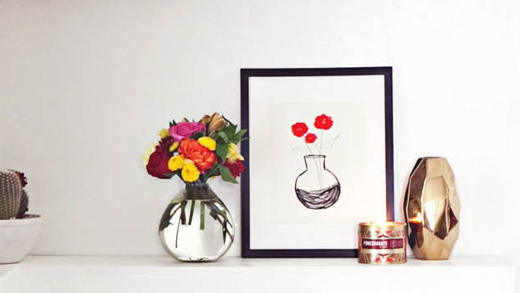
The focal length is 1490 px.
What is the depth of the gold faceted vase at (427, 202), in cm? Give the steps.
Opposite edges: (430, 156), (430, 260)
Actual size ≈ 19.6 cm
Size in the image = 260 - 156 = 104 px
Depth = focal length * actual size / size in the image = 1490 * 19.6 / 104 = 280.8 cm
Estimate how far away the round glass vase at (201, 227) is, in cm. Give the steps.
Opposite edges: (196, 182), (196, 262)
Actual size ≈ 15.2 cm
Size in the image = 262 - 182 = 80 px
Depth = focal length * actual size / size in the image = 1490 * 15.2 / 80 = 283.1 cm
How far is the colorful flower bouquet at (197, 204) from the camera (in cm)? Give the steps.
Opposite edges: (206, 114), (199, 262)
Actual size ≈ 28.0 cm
Size in the image = sqrt((206 - 199)^2 + (262 - 114)^2) = 148 px
Depth = focal length * actual size / size in the image = 1490 * 28.0 / 148 = 281.9 cm
